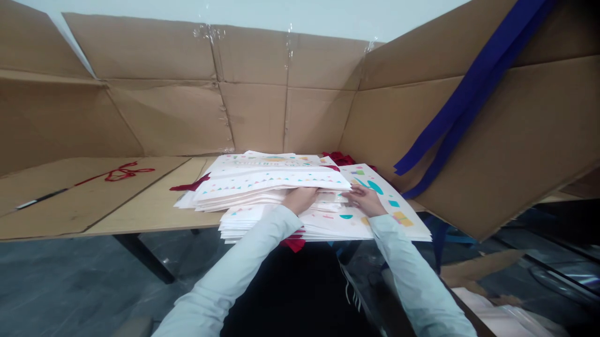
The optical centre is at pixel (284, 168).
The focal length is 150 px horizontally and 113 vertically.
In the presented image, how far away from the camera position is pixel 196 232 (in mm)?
1050

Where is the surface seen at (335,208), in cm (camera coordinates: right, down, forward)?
(13.5, 14.2, 39.3)

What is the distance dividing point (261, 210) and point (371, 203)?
0.267 m

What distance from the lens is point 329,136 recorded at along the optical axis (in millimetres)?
850

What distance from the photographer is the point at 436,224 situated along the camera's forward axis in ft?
1.577

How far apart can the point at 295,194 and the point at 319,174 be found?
0.118 meters

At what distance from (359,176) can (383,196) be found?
0.471 feet

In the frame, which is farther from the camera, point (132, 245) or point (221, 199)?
point (132, 245)

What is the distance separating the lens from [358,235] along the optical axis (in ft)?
1.119

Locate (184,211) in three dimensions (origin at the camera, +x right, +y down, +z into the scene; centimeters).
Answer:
(-26.9, 15.4, 39.9)

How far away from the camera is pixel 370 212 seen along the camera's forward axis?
36.2cm

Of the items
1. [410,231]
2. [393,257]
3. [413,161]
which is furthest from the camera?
[413,161]

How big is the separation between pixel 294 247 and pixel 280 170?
0.254 metres

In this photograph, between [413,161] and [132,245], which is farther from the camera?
[132,245]

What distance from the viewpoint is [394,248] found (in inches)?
11.92

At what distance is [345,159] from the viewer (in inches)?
29.72

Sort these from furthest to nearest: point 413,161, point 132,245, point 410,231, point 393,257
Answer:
point 132,245 → point 413,161 → point 410,231 → point 393,257

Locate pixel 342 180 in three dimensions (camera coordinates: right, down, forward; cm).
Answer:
(14.8, 4.1, 38.2)

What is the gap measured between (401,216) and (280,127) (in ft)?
2.243

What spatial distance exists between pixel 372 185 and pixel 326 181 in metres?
0.247

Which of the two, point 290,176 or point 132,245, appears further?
point 132,245

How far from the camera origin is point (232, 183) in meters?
0.403

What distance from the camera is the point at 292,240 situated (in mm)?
328
